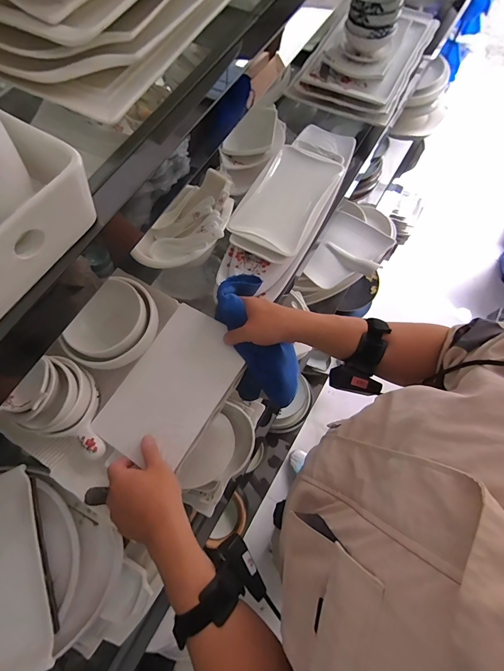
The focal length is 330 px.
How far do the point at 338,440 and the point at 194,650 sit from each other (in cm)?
26.2

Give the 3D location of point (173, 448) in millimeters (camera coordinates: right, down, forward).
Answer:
(-112, 161, 467)

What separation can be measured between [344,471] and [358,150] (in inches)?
31.58

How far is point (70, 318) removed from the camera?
2.428 ft

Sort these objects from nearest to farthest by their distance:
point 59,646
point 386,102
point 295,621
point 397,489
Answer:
point 397,489 < point 295,621 < point 59,646 < point 386,102

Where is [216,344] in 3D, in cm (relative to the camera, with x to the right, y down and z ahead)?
(-5.6, 1.4, 51.7)

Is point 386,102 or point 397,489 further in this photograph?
point 386,102

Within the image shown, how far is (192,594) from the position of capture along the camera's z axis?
346 mm

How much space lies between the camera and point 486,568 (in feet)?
0.515

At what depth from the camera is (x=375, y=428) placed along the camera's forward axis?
342 millimetres

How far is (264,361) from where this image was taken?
0.502 metres

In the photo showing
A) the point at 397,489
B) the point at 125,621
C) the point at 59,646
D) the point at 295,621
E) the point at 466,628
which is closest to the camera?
the point at 466,628

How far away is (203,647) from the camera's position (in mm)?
342

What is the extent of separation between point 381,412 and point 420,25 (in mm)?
1022

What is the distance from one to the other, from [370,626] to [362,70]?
0.999 metres

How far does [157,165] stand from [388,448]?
178.4cm

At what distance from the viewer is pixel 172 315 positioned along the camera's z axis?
0.563 meters

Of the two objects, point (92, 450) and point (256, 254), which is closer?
point (92, 450)

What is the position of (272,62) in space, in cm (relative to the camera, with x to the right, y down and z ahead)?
(11.4, -155.4, 186.5)

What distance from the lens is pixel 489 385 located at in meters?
0.259

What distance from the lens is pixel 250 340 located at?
47.0cm

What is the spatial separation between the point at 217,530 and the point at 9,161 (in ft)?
4.293

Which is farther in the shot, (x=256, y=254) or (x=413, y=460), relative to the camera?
(x=256, y=254)
